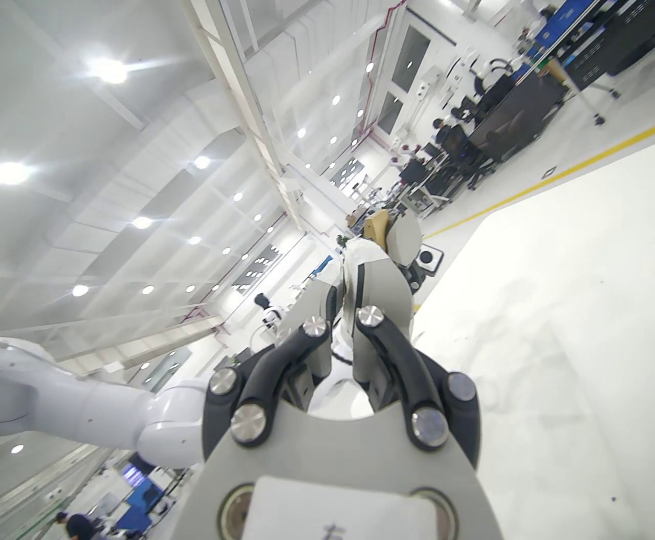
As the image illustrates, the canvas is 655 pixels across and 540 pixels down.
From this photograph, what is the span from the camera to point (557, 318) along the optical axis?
0.858 feet

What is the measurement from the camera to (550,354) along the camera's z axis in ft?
0.787

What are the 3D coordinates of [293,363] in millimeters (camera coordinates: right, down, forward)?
(-10, 34, 76)

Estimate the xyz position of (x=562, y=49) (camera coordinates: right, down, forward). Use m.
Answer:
(1.871, -1.609, 1.723)

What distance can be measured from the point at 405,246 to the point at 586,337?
7.88 inches

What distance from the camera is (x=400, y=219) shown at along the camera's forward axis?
0.225 m

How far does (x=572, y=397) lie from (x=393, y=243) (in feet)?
0.679

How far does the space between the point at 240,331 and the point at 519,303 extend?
586.2cm

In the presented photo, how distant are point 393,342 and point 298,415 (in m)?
0.036

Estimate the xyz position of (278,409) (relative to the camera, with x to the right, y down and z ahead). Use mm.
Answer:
(-12, 41, 62)

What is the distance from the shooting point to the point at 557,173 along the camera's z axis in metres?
1.866

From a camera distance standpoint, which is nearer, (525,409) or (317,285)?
(317,285)

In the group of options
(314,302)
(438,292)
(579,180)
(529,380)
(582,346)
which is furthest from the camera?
(438,292)

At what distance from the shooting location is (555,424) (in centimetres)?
19.1

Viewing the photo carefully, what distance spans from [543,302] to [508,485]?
0.688ft

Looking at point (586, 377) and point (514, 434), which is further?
point (514, 434)

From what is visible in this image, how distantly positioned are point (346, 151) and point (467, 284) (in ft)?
19.738

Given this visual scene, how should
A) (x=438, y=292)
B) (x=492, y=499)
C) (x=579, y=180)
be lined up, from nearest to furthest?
(x=492, y=499)
(x=579, y=180)
(x=438, y=292)

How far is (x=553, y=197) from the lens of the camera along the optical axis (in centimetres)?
42.5

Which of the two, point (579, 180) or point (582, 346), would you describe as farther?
point (579, 180)

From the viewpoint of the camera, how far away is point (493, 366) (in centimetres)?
29.5

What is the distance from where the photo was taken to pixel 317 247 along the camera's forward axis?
19.444ft

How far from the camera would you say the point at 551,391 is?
0.213 m
